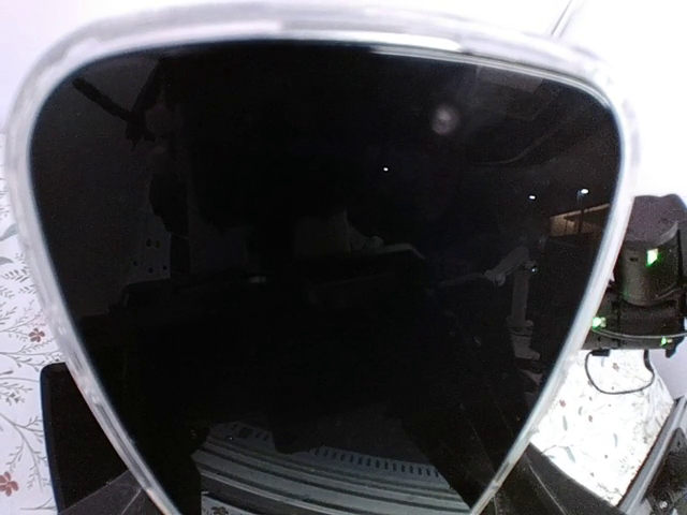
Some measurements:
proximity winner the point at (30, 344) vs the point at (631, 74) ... The point at (30, 344)
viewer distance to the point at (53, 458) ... 17 centimeters
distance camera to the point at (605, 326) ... 23 centimeters
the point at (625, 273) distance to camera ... 20 centimeters
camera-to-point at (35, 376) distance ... 21 centimeters
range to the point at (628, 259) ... 19 centimeters
